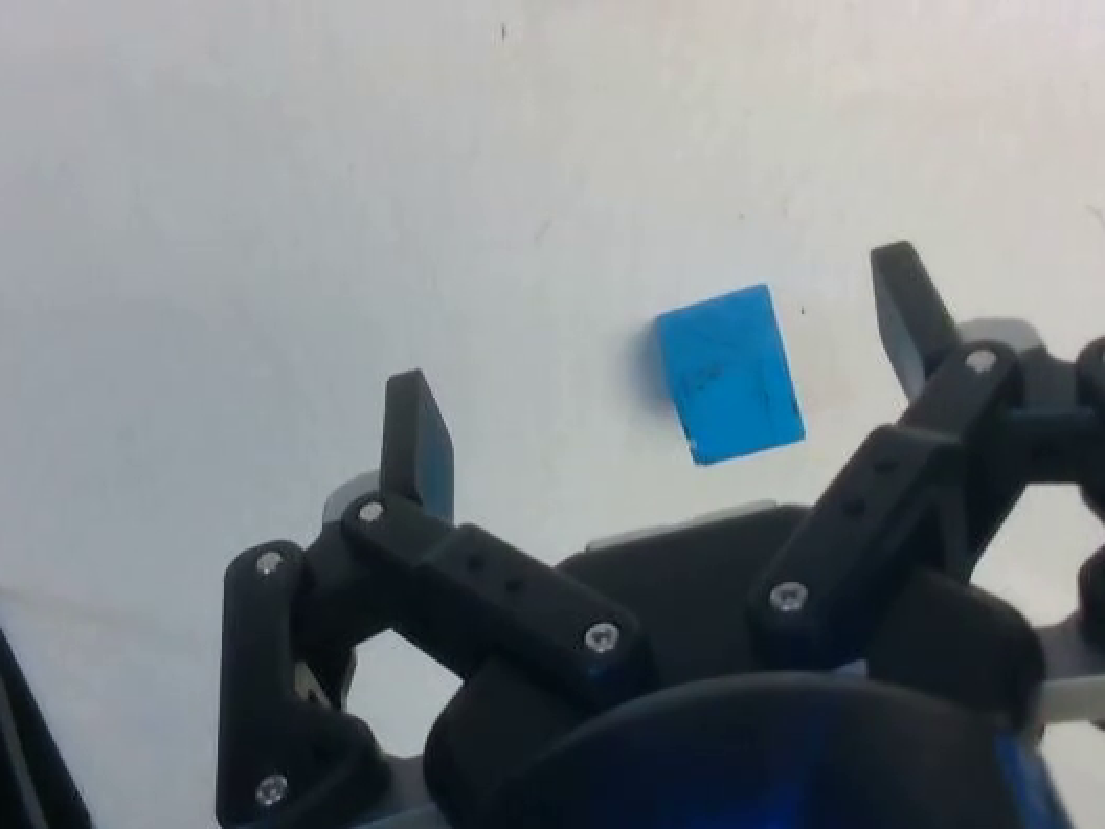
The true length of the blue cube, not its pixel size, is 6.9 cm.
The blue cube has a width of 4.9 cm.
